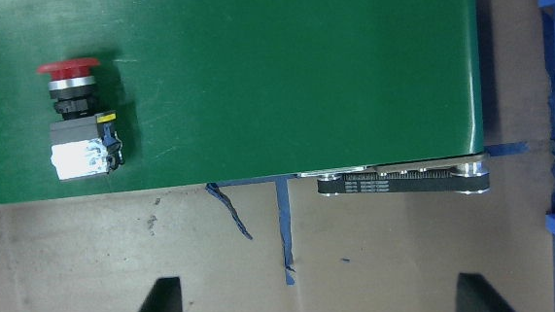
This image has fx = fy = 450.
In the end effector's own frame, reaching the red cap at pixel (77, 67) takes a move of 15 cm to the left, 8 cm up and 16 cm forward.
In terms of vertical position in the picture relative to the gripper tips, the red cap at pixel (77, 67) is further up.
